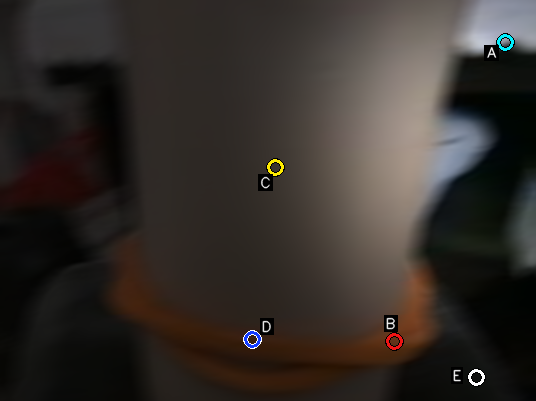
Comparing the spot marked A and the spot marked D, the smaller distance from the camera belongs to the spot marked D.
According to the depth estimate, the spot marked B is 62 millimeters from the camera.
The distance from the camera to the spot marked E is 74 millimeters.
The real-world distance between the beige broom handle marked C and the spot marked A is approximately 909 millimeters.
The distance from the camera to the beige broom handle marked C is 57 millimeters.
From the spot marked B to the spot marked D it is 11 millimeters.
